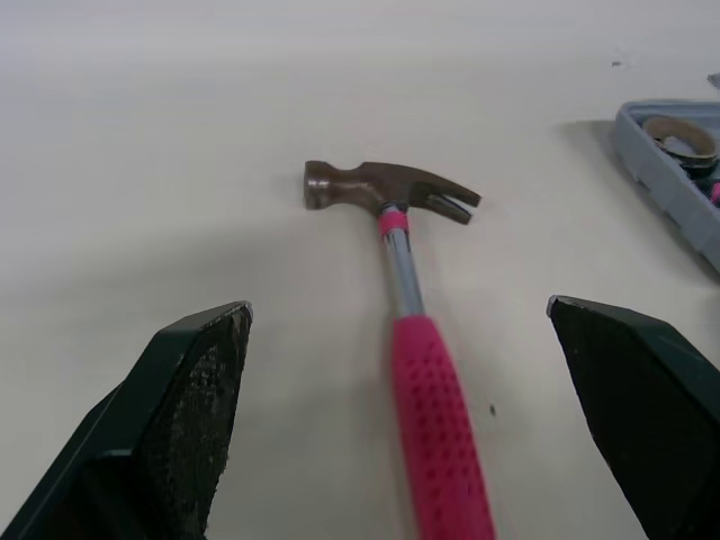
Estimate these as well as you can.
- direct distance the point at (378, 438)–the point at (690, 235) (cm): 16.9
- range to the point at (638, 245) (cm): 19.2
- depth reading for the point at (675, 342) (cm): 7.0
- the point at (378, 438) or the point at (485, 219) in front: point at (378, 438)
